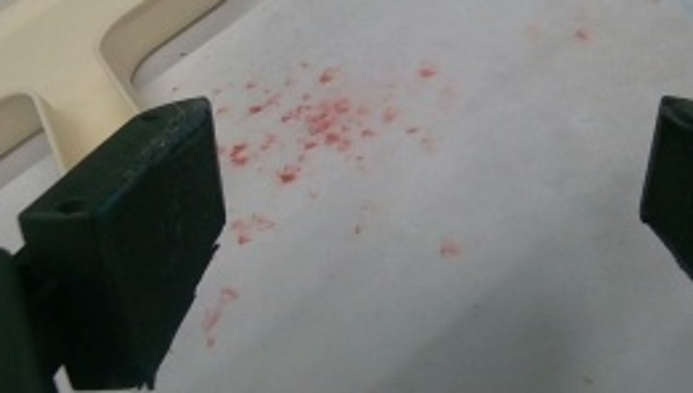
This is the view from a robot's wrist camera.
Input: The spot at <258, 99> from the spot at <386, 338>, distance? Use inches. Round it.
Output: ~4 in
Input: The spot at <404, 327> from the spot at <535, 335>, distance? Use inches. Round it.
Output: ~1 in
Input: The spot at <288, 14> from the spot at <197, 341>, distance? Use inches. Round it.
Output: ~5 in
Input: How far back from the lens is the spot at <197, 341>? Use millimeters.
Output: The spot at <197, 341> sits about 148 mm away.
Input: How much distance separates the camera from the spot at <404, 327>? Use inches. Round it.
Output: The camera is 5 in from the spot at <404, 327>.
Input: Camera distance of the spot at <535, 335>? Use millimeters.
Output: About 121 mm.
